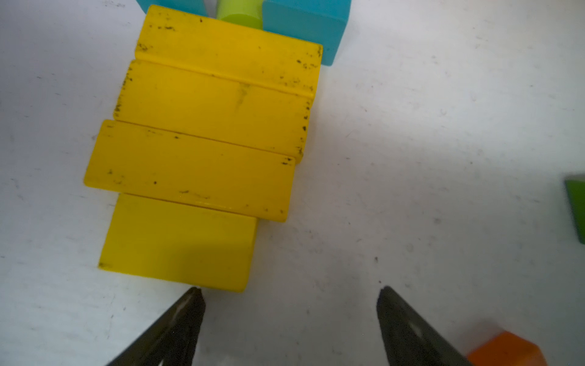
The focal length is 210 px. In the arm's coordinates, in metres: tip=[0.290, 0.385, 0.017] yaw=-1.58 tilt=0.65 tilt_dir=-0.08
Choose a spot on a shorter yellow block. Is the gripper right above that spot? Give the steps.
Shorter yellow block: pixel (177, 242)
Where the gripper would land: (290, 293)
Gap right in the image: about -0.049 m
Gap up in the image: about 0.025 m
Image right, in the arm's axes = (cos(yaw), sin(yaw)) = (cos(-1.58), sin(-1.58)) = (-0.009, -1.000)
Image up, in the arm's axes = (-sin(yaw), cos(yaw)) = (1.000, -0.009)
Move = gap right * image right + gap up * image up = -0.049 * (-0.009, -1.000) + 0.025 * (1.000, -0.009) = (0.025, 0.049) m
Goal = tip + move = (0.290, 0.385) + (0.025, 0.049) = (0.315, 0.434) m
Distance to move = sqrt(0.025^2 + 0.049^2) = 0.055 m
Lined up (within 0.02 m)? 0.055 >= 0.02, so no
